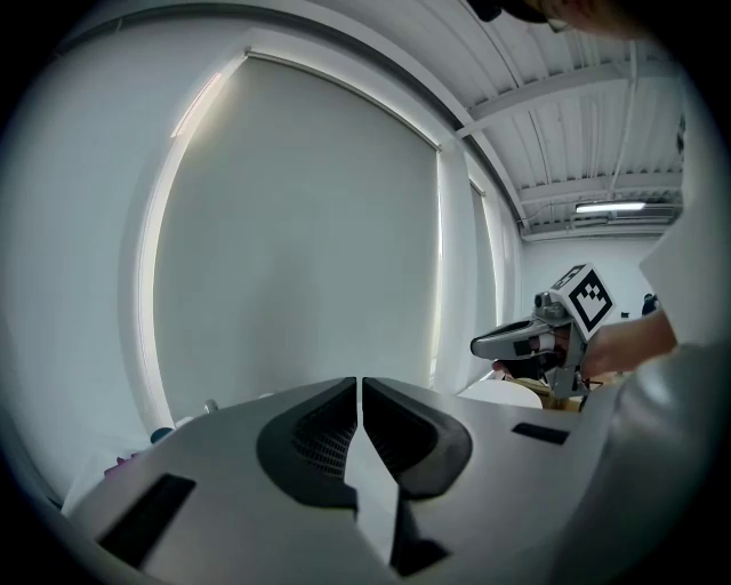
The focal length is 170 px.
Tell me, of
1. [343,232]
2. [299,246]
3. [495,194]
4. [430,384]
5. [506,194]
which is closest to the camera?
[299,246]

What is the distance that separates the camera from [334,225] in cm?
68.8

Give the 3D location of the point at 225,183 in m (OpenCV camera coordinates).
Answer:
(-0.467, -0.370, 0.429)

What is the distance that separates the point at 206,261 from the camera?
423 millimetres

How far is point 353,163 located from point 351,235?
0.371 metres

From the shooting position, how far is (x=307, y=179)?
601 mm

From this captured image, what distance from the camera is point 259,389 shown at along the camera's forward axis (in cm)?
53.3

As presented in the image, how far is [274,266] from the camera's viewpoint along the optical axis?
1.837 feet

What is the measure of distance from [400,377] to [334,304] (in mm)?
657

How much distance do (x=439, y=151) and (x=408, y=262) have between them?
1.033m

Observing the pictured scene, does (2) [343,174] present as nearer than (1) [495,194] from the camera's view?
Yes

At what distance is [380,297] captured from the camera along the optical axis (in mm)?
865

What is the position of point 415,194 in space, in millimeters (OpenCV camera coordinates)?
(324, -625, 986)

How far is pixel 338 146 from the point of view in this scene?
66.2 cm

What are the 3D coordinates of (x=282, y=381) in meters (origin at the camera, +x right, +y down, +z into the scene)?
(-0.314, 0.341, 0.587)

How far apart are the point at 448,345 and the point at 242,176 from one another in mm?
1453

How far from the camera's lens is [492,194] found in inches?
60.12

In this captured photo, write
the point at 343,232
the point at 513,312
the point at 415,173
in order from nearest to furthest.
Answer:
1. the point at 343,232
2. the point at 415,173
3. the point at 513,312

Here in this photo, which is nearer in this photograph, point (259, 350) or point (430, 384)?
point (259, 350)

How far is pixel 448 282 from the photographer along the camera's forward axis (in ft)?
3.702

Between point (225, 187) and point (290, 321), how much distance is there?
527mm

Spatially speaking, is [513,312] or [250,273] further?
[513,312]

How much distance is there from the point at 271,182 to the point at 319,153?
262 millimetres
